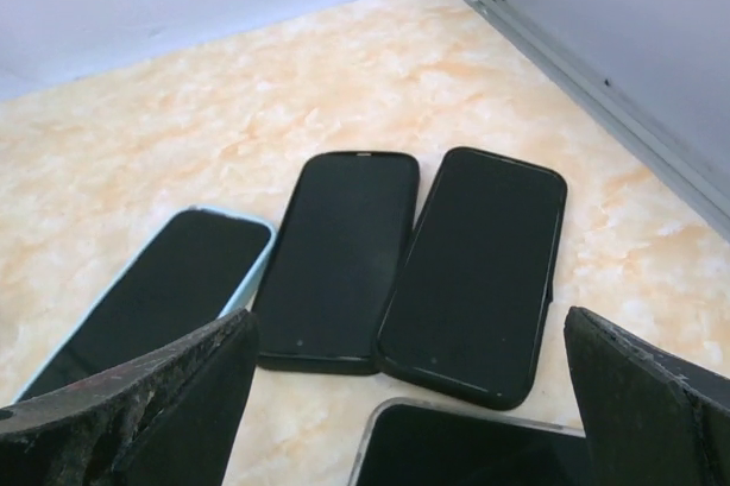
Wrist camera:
In order to align with the phone at (x=350, y=212), should the arm translate left or right? left
Measured only along the gripper's pointing direction, how far away from the fingertips is the phone at (x=350, y=212)? Say it as you would aloud. thirteen centimetres
